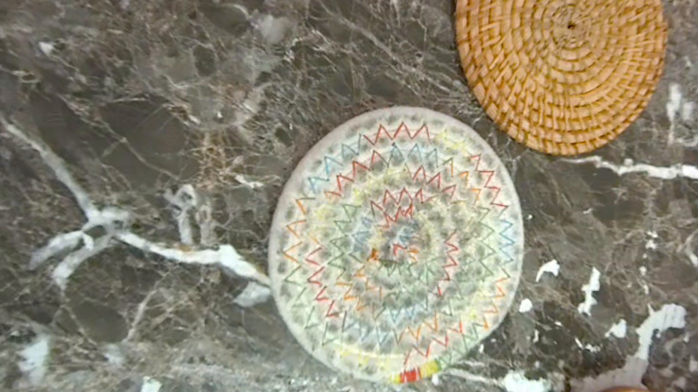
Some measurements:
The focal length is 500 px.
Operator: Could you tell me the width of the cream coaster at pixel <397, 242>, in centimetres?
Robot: Approximately 10.6 centimetres
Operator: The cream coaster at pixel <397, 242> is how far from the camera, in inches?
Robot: Approximately 8.0 inches
